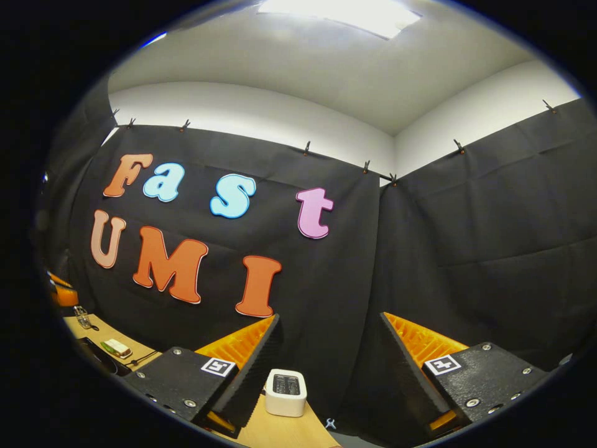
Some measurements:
pixel (232, 374) or pixel (150, 238) nearer to camera
Pixel (232, 374).
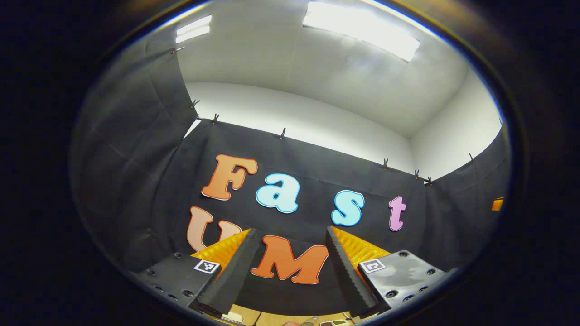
pixel (339, 253) or pixel (287, 251) nearer to camera
Pixel (339, 253).
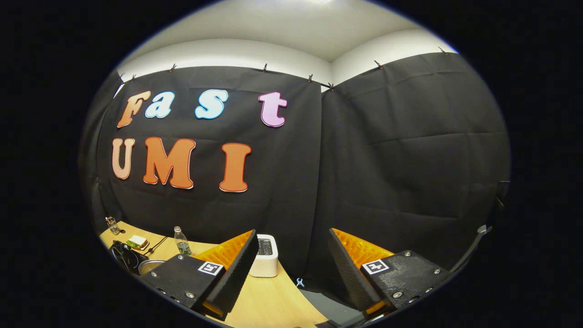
pixel (317, 170) or pixel (368, 197) nearer to camera
Pixel (368, 197).
